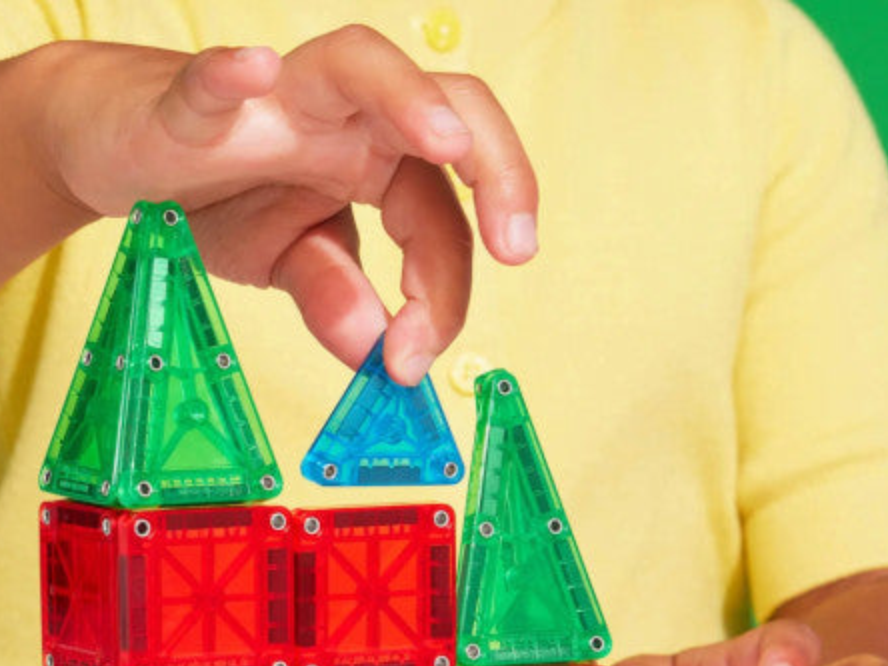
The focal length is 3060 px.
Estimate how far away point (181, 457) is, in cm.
51.3
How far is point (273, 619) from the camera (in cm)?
51.8
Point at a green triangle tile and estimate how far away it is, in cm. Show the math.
Pixel: (161, 385)
Edges: (153, 205), (161, 505)
Apparent size = √((161 - 153)² + (505 - 205)²) = 300 px
Actual size ≈ 5.1 cm
Depth = focal length × actual size / apparent size = 3060 × 5.1 / 300 = 52.0 cm
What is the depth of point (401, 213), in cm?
55.6
